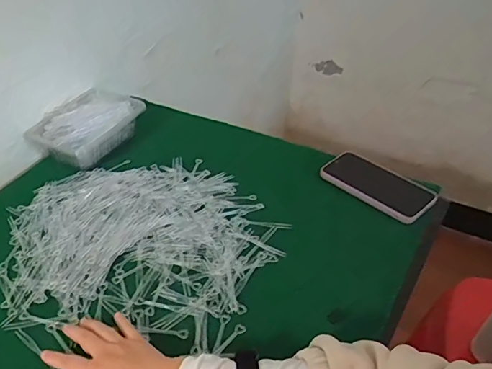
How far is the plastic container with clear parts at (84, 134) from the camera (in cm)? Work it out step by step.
Edges: (24, 137), (145, 105)
Physical span ≈ 21.8 cm
Span in pixels = √((145 - 24)² + (137 - 105)²) = 125 px
Focal length ≈ 460 px
Distance = focal length × physical span / span in pixels = 460 × 21.8 / 125 = 80.2 cm
